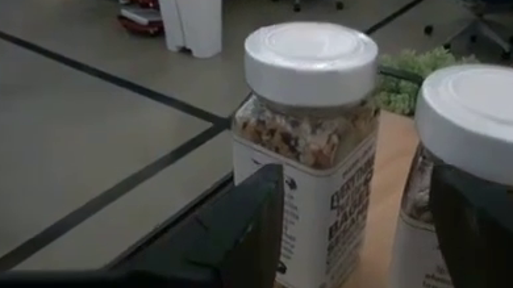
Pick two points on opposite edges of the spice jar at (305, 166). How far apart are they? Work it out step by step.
Real span ~ 5.1 cm
Edge pixels: (234, 159), (371, 173)
Span in pixels = sqrt((371 - 234)**2 + (173 - 159)**2) = 138 px
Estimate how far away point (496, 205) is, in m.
0.079
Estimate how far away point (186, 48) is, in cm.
285.5
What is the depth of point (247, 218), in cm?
7.4
